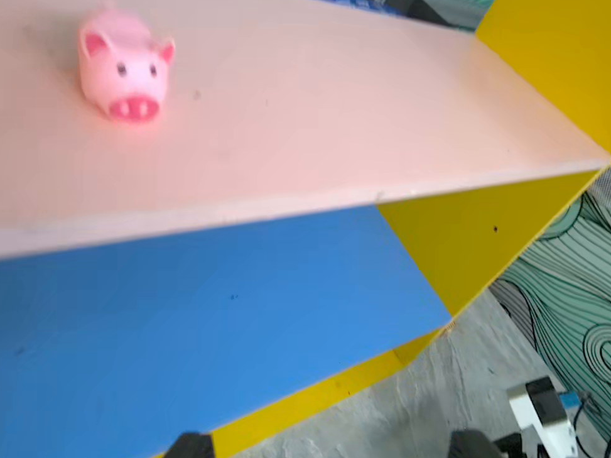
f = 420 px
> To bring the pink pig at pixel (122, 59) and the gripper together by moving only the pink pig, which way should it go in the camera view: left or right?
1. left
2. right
2.
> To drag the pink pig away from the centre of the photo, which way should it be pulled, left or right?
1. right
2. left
2.
